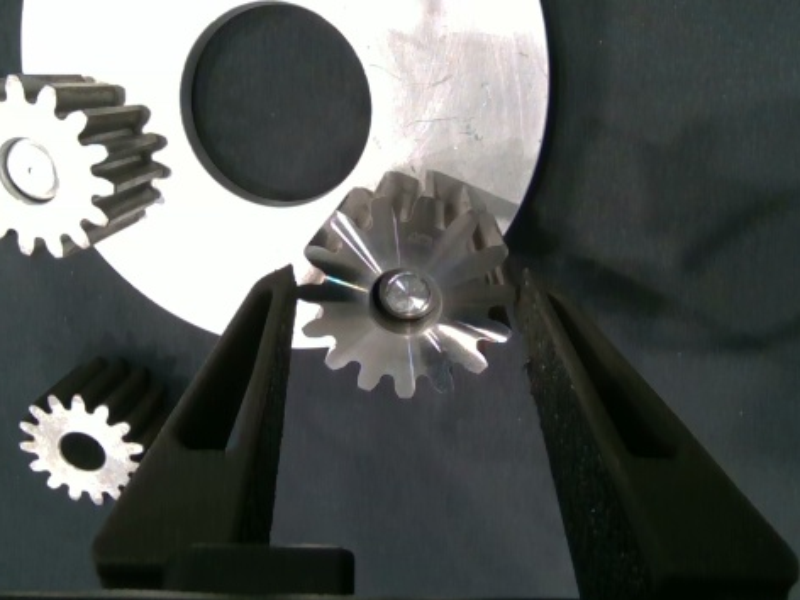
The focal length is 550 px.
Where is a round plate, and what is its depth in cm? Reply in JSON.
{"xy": [451, 53], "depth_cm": 13.1}
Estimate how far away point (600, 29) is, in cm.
13.5
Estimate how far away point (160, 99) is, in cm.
14.3
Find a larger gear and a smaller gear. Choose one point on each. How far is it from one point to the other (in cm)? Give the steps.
Larger gear: at (60, 170), depth ≈ 12.6 cm
Smaller gear: at (97, 424), depth ≈ 16.7 cm
Gap across the image ≈ 6.9 cm
Depth gap = 16.7 - 12.6 = 4.1 cm
Distance = √(gap across the image² + depth gap²) = √(6.9² + 4.1²) = 8.0 cm
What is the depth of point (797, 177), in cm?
14.3
